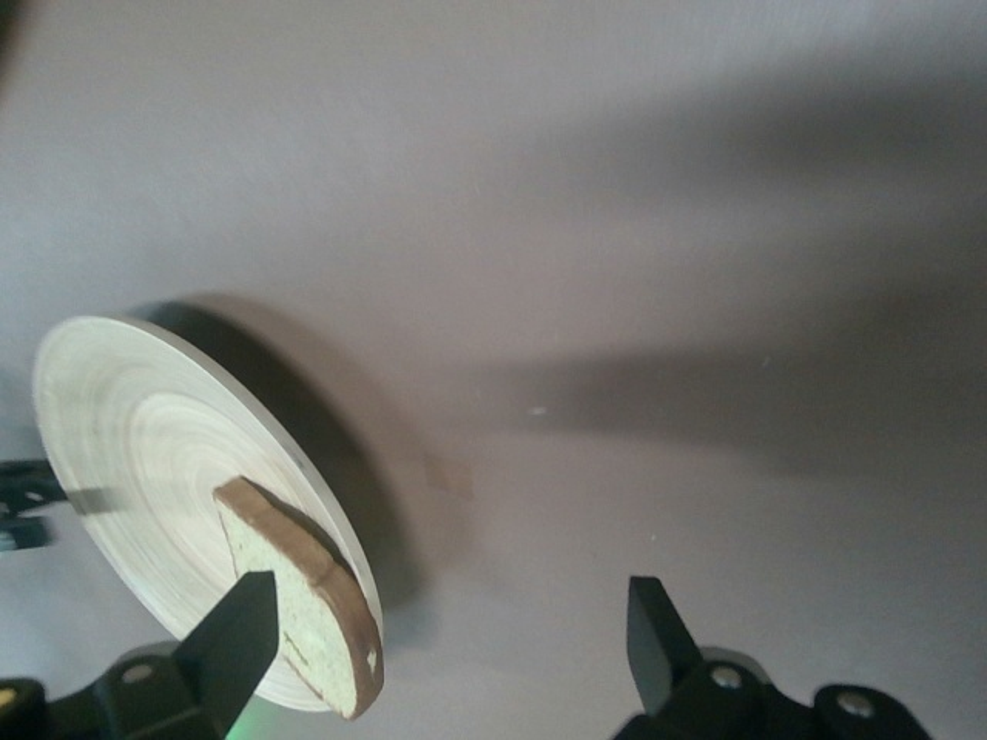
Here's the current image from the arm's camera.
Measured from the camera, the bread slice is 32.0 centimeters away.
